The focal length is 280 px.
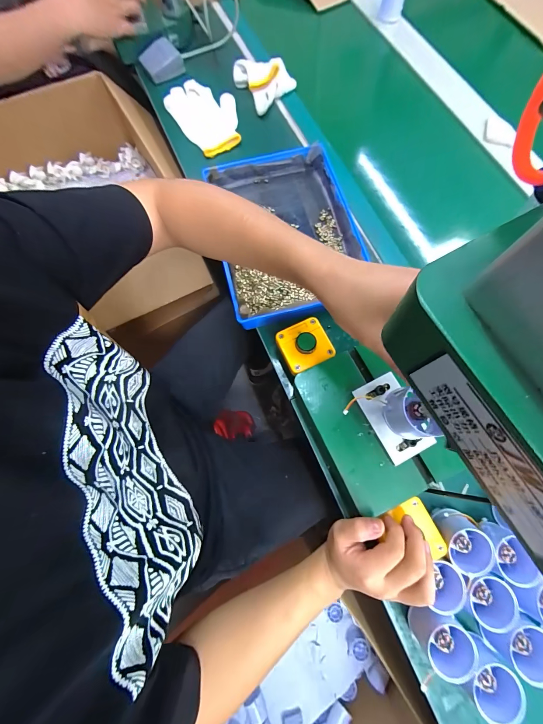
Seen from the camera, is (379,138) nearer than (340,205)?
No

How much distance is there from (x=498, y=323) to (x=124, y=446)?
1.320 feet

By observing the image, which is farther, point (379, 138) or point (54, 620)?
point (379, 138)

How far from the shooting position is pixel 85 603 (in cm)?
21.9

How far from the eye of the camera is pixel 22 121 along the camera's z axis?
2.294ft

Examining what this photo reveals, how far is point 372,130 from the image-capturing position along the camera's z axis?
1.172 m

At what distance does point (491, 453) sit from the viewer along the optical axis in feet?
0.323

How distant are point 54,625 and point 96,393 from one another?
8.79 inches

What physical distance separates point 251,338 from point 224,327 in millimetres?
69

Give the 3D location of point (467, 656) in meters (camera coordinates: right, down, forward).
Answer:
(0.214, 0.320, 0.307)

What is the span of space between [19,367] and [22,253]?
3.67 inches

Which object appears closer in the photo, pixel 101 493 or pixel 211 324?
pixel 101 493

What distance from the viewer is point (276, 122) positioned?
1.965 ft

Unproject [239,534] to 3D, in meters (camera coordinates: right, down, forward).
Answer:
(-0.055, 0.310, 0.521)

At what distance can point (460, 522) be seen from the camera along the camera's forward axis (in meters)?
0.347

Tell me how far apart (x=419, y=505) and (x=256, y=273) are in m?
0.408

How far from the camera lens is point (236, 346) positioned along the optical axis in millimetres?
681

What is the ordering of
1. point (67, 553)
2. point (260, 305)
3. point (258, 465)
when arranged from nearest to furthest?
point (67, 553) < point (260, 305) < point (258, 465)

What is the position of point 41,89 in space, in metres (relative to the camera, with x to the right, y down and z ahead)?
(-0.523, -0.622, 0.645)

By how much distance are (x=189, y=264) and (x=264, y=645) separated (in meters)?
0.621

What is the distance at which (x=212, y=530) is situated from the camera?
19.95 inches

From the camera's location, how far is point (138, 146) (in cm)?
75.4

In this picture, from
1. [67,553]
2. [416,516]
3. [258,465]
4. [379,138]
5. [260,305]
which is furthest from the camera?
[379,138]
